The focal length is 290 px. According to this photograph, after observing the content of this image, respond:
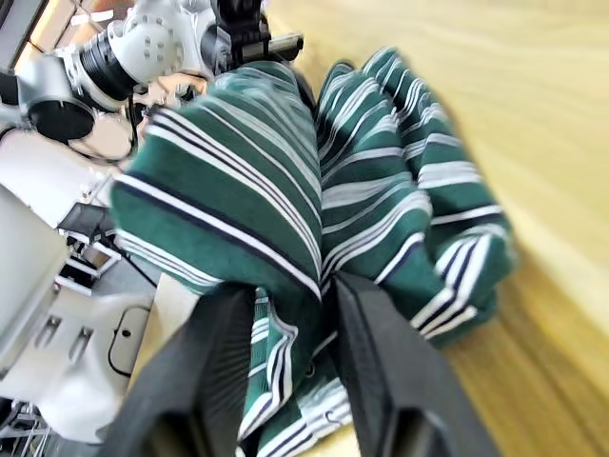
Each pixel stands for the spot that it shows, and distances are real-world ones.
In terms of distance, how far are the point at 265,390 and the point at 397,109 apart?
0.179 metres

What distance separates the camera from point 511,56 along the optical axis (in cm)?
15.8

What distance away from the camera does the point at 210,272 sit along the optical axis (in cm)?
8.8

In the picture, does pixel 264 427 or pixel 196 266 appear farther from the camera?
pixel 264 427

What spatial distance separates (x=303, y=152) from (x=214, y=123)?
0.146 feet

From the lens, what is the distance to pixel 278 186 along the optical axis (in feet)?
0.347

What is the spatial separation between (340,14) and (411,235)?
0.401 metres

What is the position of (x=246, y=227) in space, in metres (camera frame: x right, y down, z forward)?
(-0.018, -0.006, 0.090)

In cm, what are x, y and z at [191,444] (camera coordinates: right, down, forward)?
(-2.1, 3.8, 5.6)

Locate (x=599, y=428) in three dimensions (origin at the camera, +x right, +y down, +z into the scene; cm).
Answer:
(8.6, 5.3, 8.0)

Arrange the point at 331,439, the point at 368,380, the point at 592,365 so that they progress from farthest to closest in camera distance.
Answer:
1. the point at 331,439
2. the point at 592,365
3. the point at 368,380

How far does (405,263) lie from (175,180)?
0.080m

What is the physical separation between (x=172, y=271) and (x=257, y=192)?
0.121 feet

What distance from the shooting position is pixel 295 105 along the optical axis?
0.164 meters

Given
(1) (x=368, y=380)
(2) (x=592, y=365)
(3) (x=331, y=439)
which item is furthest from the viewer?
(3) (x=331, y=439)

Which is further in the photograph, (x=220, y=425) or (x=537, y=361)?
(x=537, y=361)

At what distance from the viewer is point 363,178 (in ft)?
0.513

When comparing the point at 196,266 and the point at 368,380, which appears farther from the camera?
the point at 196,266

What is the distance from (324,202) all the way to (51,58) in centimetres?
36.4

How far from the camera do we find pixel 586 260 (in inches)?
3.92

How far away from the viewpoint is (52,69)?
0.303 m

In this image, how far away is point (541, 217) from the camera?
115 millimetres

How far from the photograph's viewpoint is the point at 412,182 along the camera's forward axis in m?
0.141
